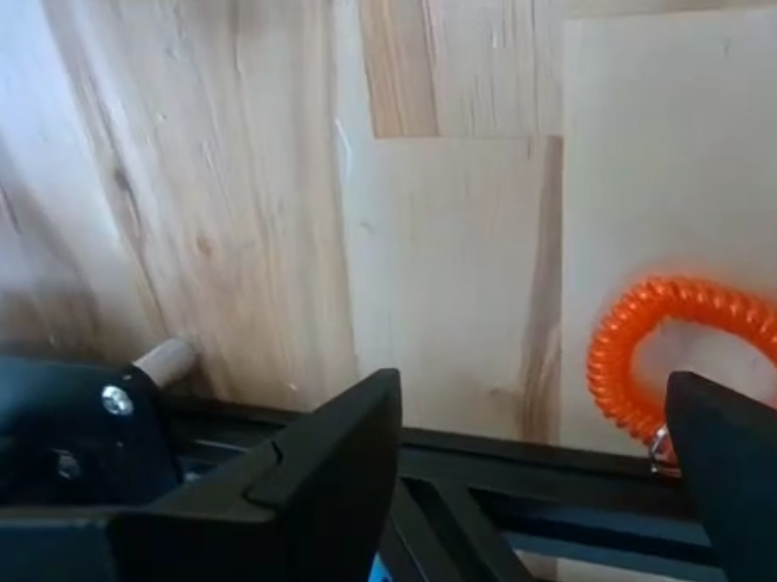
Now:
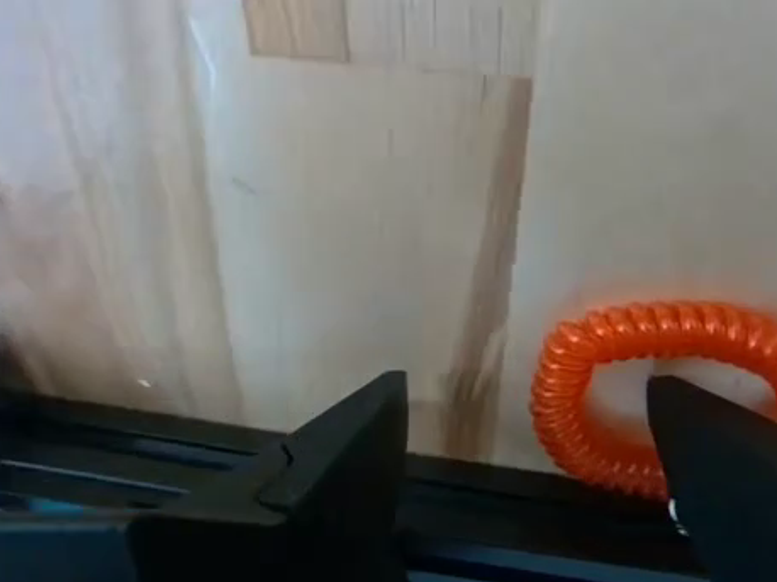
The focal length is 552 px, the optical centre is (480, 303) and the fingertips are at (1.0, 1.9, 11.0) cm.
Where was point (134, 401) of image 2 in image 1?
[285, 402]
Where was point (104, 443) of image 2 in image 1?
[262, 431]
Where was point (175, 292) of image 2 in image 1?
[319, 312]
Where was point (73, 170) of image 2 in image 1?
[257, 227]
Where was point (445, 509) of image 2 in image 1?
[524, 475]
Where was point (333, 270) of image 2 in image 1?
[429, 288]
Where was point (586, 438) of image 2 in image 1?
[635, 404]
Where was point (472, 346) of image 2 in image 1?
[535, 343]
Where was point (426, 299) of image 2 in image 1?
[499, 307]
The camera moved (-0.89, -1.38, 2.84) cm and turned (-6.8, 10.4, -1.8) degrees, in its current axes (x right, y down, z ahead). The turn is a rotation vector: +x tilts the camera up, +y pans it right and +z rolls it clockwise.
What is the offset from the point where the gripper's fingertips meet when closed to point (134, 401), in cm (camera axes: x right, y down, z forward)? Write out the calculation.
Same point in image 1: (285, 402)
Lens distortion: small
With the camera's turn undone = (285, 402) rotated by (6.8, -10.4, 1.8) degrees = (165, 333)
Shift in y = 333 - 401 = -68 px
Pixels from centre = 333 - 303 = 30 px
Depth = (focal length × move down - pixels from centre × move ahead) / shift = (552 × (-1.38) - 30 × 2.84) / (-68) = (-761.76 - 85.2) / (-68) = -846.96 / (-68) = 12.5 cm
Right of the camera = (x - centre x) × depth / focal length = (134 - 480) × 12.5 / 552 = -7.8 cm
Down from the camera = (y - centre y) × depth / focal length = (401 - 303) × 12.5 / 552 = 2.2 cm
Offset = (right, down, depth) - fingertips = (-7.8, 2.2, 12.5) - (1.0, 1.9, 11.0) = (-8.8, 0.3, 1.5) cm
Between the fingers? no
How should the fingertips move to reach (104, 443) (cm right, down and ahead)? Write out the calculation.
Same point in image 1: (262, 431)
Lens distortion: small
With the camera's turn undone = (262, 431) rotated by (6.8, -10.4, 1.8) degrees = (139, 363)
Shift in y = 363 - 443 = -80 px
Pixels from centre = 363 - 303 = 60 px
Depth = (focal length × move down - pixels from centre × move ahead) / shift = (552 × (-1.38) - 60 × 2.84) / (-80) = (-761.76 - 170.4) / (-80) = -932.16 / (-80) = 11.7 cm
Right of the camera = (x - centre x) × depth / focal length = (104 - 480) × 11.7 / 552 = -8.0 cm
Down from the camera = (y - centre y) × depth / focal length = (443 - 303) × 11.7 / 552 = 3.0 cm
Offset = (right, down, depth) - fingertips = (-8.0, 3.0, 11.7) - (1.0, 1.9, 11.0) = (-9.0, 1.1, 0.7) cm
Between the fingers? no
